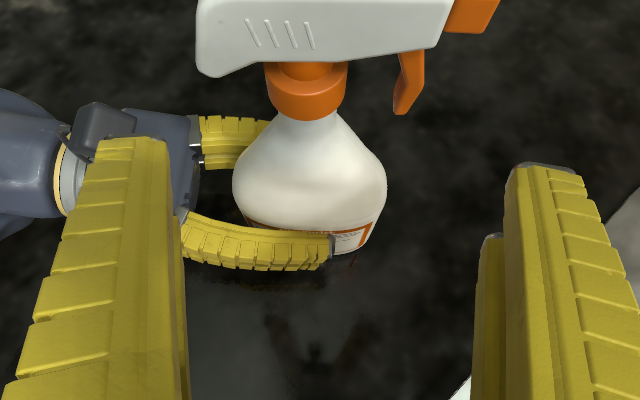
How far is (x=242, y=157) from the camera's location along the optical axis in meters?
0.25

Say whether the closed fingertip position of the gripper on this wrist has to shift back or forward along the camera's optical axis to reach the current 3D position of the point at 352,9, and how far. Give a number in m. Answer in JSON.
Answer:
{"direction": "back", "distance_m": 0.029}

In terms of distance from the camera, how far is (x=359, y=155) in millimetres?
226

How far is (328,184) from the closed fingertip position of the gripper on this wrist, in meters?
0.08

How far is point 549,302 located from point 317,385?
0.28 m

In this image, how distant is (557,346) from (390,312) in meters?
0.28

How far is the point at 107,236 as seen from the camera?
0.09 meters

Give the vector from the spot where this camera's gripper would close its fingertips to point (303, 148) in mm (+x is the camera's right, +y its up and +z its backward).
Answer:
(-14, 26, -49)

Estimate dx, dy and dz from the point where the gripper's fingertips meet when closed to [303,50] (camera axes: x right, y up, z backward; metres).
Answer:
(-0.011, 0.050, 0.012)

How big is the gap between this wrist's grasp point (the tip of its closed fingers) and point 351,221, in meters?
0.12

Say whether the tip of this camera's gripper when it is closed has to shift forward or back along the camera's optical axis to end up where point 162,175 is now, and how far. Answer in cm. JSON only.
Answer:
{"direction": "back", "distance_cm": 3.3}

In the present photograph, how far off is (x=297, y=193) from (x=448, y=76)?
0.27 m

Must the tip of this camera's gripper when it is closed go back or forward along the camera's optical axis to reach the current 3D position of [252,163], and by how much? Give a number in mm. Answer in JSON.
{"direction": "forward", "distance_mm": 85}

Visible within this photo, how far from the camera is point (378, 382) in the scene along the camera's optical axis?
32.5cm

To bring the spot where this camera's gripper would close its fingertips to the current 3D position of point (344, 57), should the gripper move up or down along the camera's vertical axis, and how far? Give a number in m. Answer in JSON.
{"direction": "up", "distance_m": 0.049}

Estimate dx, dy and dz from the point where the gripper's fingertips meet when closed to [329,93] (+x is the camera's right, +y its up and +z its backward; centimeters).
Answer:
(-0.2, 4.1, -0.8)

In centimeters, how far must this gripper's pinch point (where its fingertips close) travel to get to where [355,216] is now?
11.4

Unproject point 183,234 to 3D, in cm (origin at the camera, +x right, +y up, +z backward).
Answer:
(-8.8, -2.2, -26.4)

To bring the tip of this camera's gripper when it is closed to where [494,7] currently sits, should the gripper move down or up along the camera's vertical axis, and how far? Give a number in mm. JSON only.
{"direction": "up", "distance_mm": 57}

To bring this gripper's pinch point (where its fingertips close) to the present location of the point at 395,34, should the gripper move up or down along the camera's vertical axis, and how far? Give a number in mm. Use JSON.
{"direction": "up", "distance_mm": 52}
